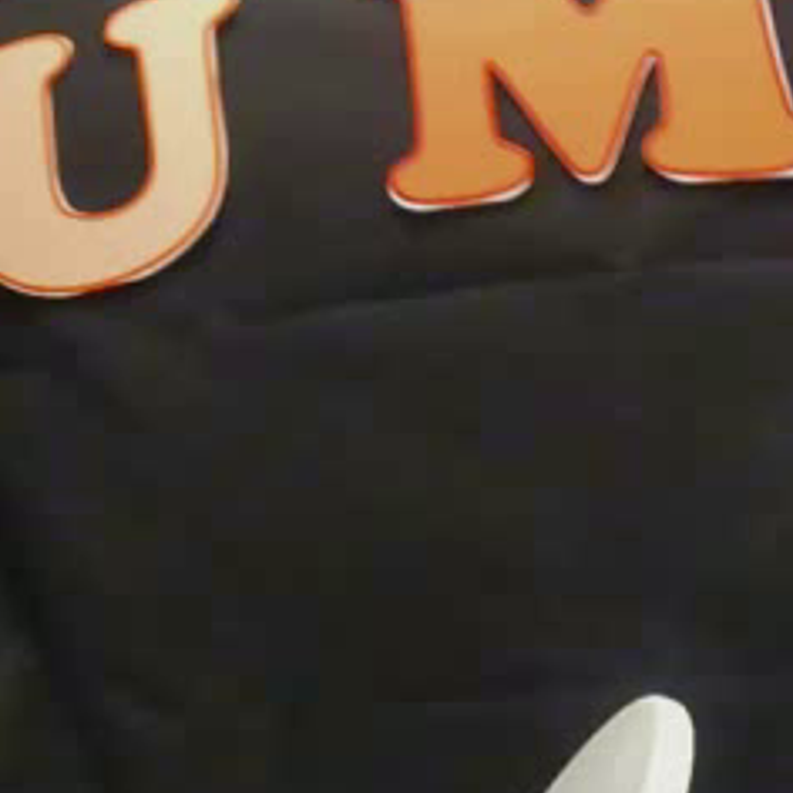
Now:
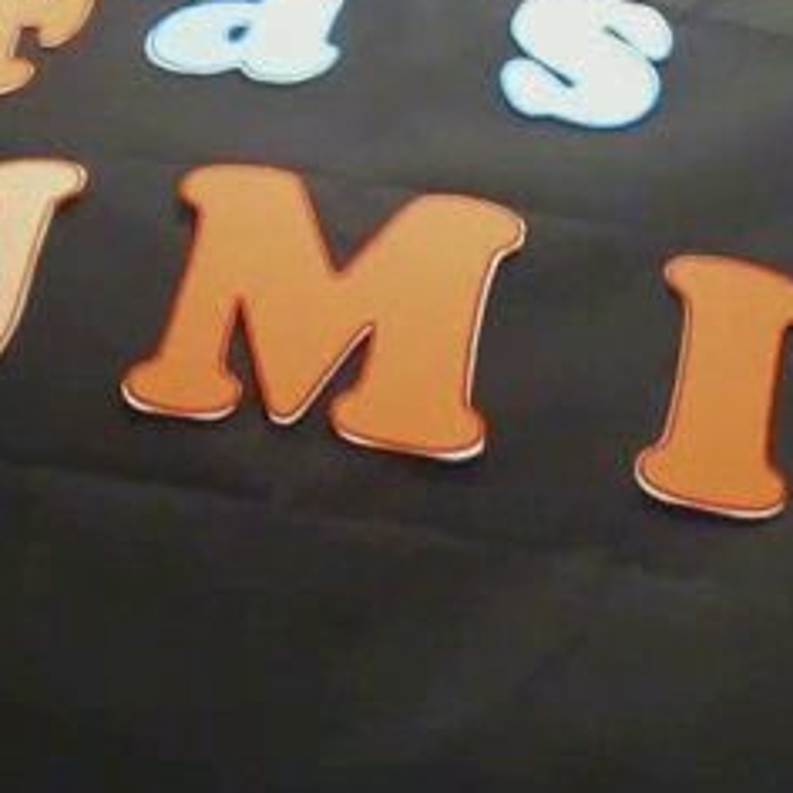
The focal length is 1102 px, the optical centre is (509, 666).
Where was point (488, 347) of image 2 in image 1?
[790, 50]
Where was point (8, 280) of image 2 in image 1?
[194, 121]
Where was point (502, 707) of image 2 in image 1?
out of view
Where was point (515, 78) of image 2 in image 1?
out of view
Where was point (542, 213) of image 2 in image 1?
out of view
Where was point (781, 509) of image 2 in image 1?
out of view
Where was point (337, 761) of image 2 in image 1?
[787, 549]
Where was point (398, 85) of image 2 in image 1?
out of view
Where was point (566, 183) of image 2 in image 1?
out of view
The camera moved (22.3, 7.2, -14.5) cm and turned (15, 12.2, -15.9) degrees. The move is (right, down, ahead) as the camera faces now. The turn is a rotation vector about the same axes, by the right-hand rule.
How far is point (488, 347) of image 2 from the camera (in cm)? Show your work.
Same point in image 1: (790, 50)
Lens distortion: too large to triangulate
Depth ≈ 120.6 cm
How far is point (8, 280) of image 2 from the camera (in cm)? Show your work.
Same point in image 1: (194, 121)
Lens distortion: too large to triangulate
Depth ≈ 115.9 cm
